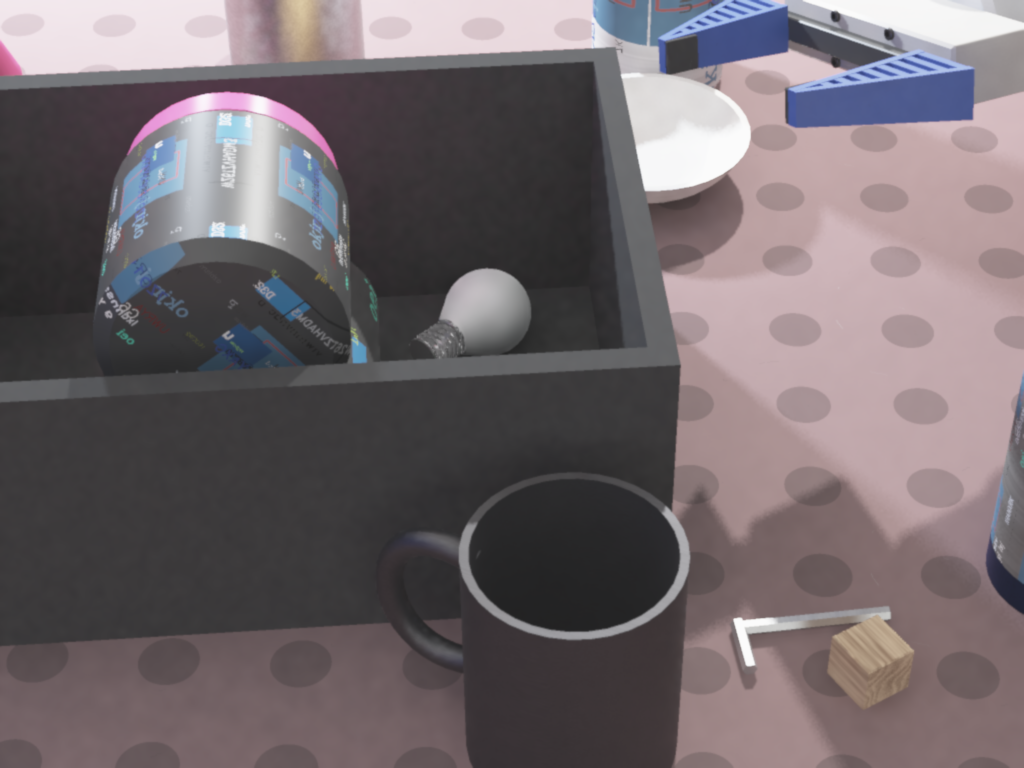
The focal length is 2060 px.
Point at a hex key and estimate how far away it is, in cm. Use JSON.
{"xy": [794, 624], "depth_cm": 76.4}
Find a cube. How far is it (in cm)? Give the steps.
Pixel: (870, 661)
Edges: (842, 632), (898, 691)
Size in the image = sqrt((898 - 842)^2 + (691 - 632)^2) = 81 px
Real size ≈ 3.0 cm
Depth = focal length * real size / size in the image = 2060 * 3.0 / 81 = 76.3 cm
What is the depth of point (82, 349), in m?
0.887
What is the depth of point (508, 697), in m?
0.670
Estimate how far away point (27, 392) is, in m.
0.690
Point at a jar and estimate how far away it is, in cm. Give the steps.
Pixel: (225, 244)
Edges: (105, 236), (348, 229)
Size in the image = sqrt((348 - 105)^2 + (236 - 229)^2) = 243 px
Real size ≈ 8.6 cm
Depth = focal length * real size / size in the image = 2060 * 8.6 / 243 = 72.9 cm
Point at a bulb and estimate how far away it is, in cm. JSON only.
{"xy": [477, 318], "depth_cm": 85.6}
